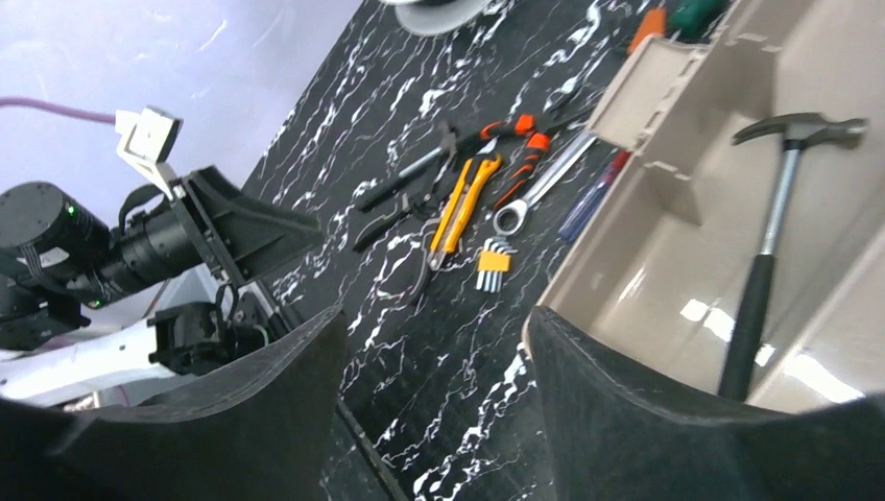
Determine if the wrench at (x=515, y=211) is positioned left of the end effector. Nope.
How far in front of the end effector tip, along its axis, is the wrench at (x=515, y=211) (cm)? About 25.9 centimetres, forward only.
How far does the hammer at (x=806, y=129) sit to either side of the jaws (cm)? Estimate: 28.6 centimetres right.
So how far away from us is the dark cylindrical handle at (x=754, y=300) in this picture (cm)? Close to 33.9 centimetres.
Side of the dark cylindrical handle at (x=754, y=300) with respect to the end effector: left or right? I'd say right.
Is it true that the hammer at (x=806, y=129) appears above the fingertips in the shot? Yep.
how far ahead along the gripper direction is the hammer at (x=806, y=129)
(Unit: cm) The hammer at (x=806, y=129): 21.2 centimetres.
